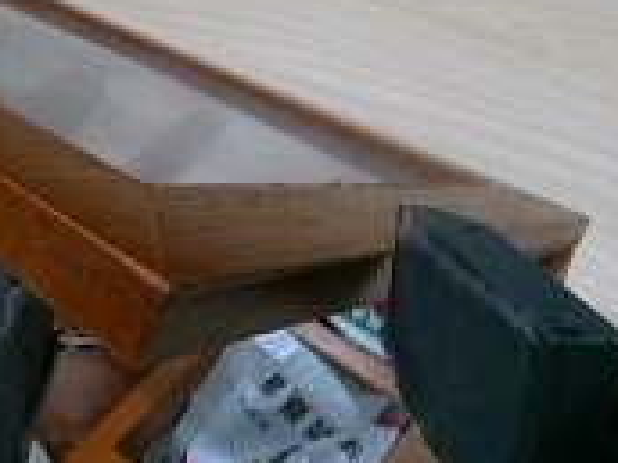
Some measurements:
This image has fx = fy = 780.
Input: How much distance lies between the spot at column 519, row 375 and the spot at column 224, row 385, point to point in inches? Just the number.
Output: 6
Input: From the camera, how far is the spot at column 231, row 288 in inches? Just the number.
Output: 3
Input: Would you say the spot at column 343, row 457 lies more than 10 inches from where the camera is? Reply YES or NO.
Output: NO
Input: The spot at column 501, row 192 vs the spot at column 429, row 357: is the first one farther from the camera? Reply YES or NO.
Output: YES
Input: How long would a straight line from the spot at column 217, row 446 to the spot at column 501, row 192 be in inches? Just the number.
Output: 4
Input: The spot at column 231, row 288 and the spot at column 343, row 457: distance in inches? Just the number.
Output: 6
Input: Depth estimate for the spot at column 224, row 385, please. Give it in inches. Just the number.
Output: 8
